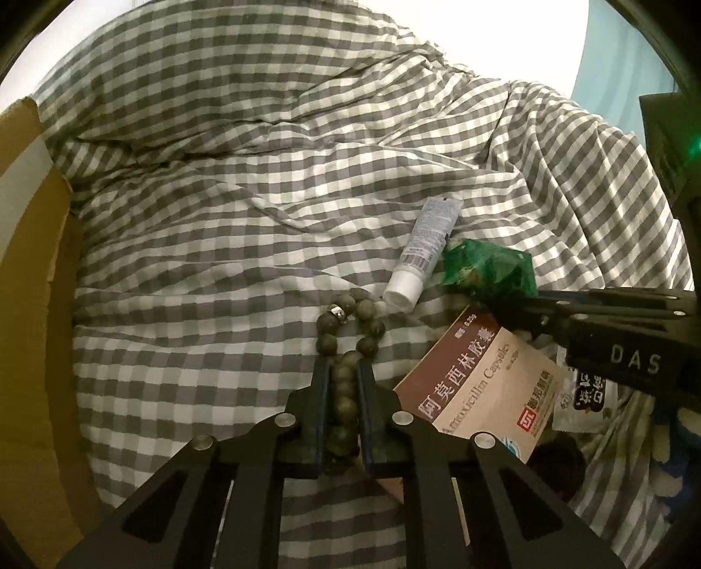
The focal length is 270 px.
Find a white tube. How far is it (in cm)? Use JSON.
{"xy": [423, 258], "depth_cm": 15.8}
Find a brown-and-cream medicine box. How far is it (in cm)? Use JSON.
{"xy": [478, 385], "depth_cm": 10.7}
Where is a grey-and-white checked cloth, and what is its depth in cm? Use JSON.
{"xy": [246, 210], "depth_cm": 18.5}
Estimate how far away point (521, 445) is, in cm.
8.8
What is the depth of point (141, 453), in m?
0.087
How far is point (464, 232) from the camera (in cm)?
19.3
